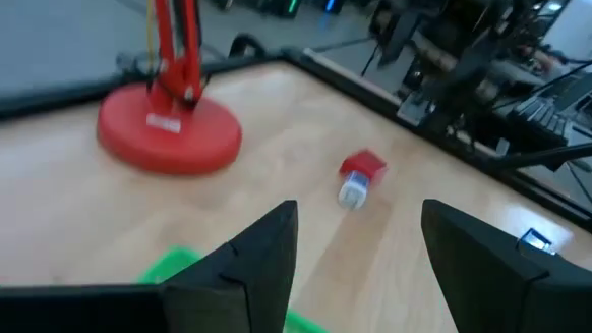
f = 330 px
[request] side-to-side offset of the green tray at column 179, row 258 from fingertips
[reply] Left 98 millimeters
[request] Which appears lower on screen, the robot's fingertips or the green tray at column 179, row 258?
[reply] The green tray at column 179, row 258
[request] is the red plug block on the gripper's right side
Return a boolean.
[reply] True
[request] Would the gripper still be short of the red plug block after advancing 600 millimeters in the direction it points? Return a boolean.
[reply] False
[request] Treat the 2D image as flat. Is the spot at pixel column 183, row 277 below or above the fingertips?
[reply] Below
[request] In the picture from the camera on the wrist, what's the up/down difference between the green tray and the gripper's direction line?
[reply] Down 68 millimeters
